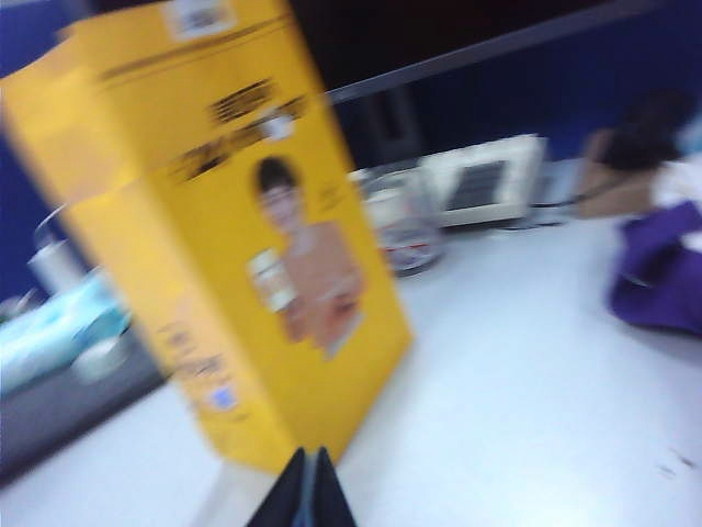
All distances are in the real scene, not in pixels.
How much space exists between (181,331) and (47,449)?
28.3cm

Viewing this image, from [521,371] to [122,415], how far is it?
0.37 meters

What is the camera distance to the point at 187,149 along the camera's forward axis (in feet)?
0.83

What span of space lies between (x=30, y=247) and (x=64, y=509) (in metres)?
0.53

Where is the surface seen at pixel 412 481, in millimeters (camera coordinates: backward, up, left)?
(-298, -131, -33)

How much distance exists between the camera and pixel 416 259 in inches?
20.02

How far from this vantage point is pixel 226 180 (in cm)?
27.0

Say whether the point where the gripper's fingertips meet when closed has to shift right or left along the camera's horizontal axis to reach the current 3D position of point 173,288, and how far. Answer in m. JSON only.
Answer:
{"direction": "left", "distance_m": 0.090}

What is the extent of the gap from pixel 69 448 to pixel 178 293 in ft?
0.97

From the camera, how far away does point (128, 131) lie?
0.23 meters

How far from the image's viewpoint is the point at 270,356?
0.29 meters

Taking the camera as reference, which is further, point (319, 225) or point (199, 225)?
point (319, 225)

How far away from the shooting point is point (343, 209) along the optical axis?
34.8 centimetres

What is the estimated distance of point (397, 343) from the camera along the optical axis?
0.40m

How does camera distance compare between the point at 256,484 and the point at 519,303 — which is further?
the point at 519,303

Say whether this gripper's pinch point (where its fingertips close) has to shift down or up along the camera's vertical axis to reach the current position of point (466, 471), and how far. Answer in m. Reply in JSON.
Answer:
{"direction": "down", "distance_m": 0.084}

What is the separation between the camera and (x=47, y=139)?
0.26 meters

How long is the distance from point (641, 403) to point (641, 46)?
432 millimetres

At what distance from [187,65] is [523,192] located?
0.37 meters

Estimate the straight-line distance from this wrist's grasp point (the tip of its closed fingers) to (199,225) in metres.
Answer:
0.18

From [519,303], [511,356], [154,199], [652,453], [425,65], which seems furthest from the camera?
[425,65]

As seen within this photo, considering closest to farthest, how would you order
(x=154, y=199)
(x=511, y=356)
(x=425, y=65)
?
(x=154, y=199) < (x=511, y=356) < (x=425, y=65)

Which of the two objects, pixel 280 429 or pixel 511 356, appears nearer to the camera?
pixel 280 429

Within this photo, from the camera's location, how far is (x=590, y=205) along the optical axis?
0.48 m

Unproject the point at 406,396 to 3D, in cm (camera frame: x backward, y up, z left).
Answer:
(-36.2, -9.8, -3.6)

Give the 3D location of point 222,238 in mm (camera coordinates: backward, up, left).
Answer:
(-267, 12, 72)

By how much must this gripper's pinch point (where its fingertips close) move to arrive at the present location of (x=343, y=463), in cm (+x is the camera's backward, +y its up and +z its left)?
(-23.2, -9.5, 0.0)
